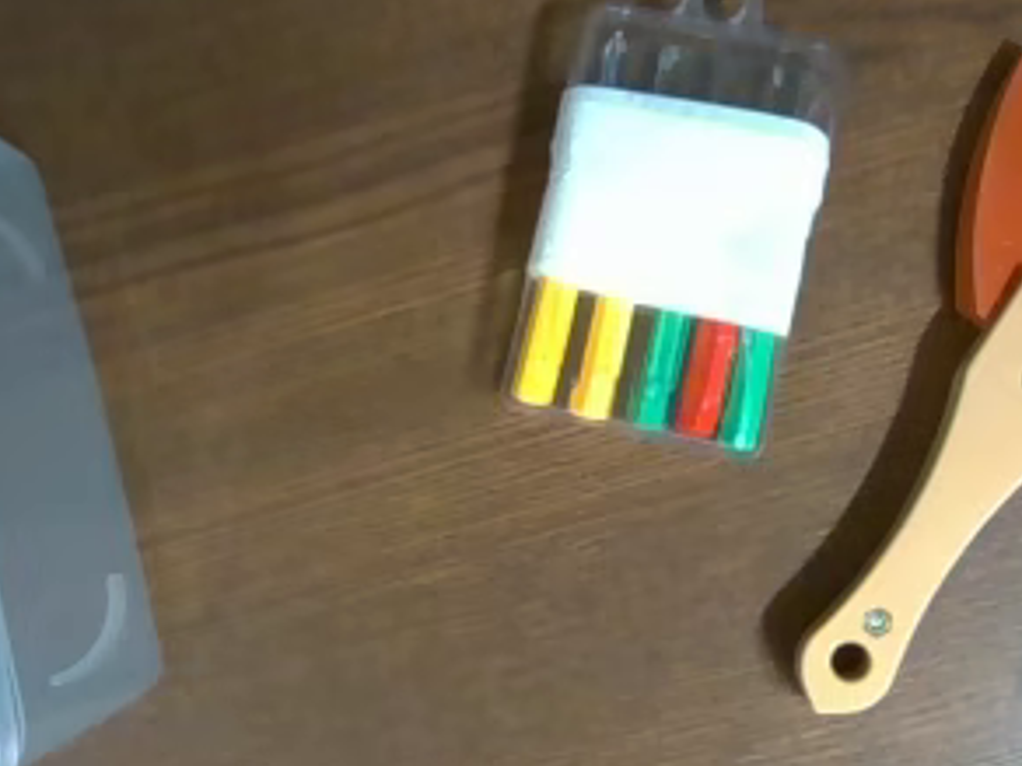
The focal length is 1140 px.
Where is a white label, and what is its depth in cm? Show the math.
Pixel: (687, 176)
Endpoints: (554, 176), (807, 231)
Apparent size = √((807 − 554)² + (231 − 176)²) = 259 px
True size ≈ 6.8 cm
Distance = focal length × true size ÷ apparent size = 1140 × 6.8 ÷ 259 = 29.9 cm
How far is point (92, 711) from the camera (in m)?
0.290
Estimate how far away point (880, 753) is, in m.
0.320
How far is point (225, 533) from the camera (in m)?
0.334
